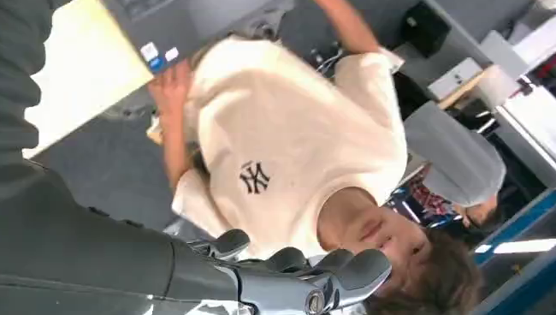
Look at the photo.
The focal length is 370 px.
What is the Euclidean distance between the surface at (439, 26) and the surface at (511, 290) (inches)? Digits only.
108.9
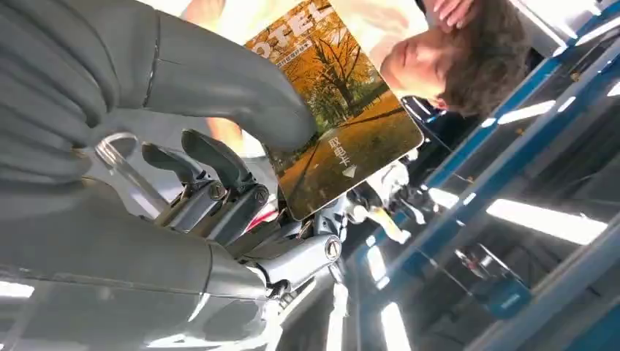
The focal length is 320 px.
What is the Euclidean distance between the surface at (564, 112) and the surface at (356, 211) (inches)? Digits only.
133.9
